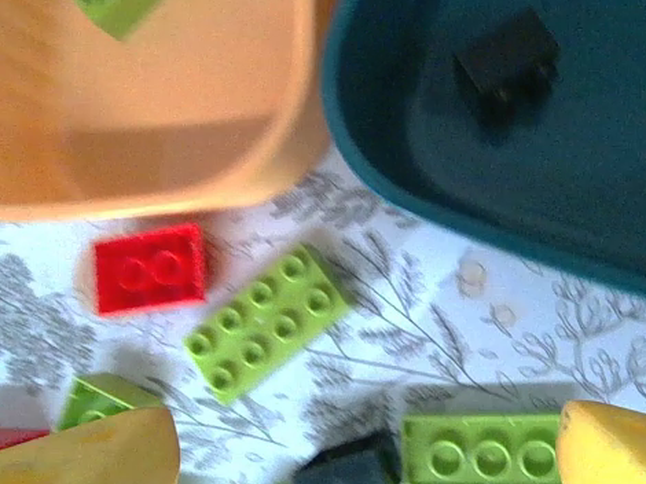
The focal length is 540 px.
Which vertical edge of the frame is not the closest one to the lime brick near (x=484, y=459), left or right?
left

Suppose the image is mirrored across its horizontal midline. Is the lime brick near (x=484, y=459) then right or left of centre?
right

